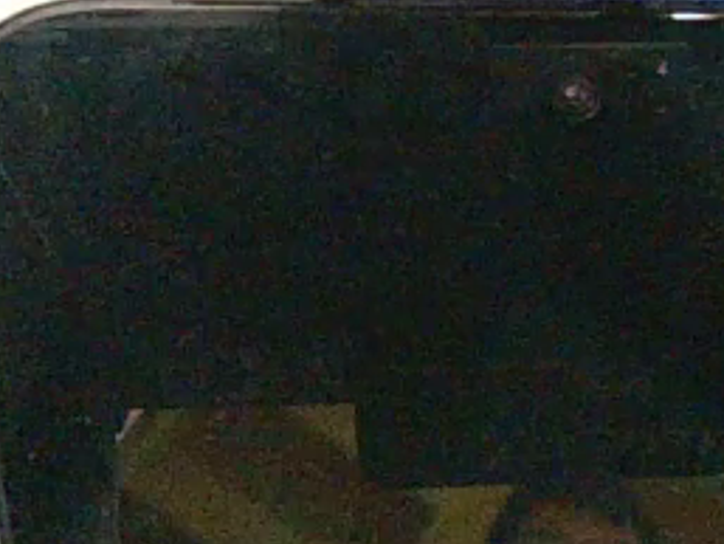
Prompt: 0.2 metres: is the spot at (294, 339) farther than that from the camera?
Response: No

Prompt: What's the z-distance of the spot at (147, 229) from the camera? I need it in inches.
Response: About 3 inches

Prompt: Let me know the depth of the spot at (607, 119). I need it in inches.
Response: About 3 inches

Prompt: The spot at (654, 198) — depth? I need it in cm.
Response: About 8 centimetres

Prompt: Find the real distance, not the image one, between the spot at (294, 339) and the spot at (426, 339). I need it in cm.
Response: About 1 centimetre

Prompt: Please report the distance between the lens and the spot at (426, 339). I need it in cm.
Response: About 8 centimetres

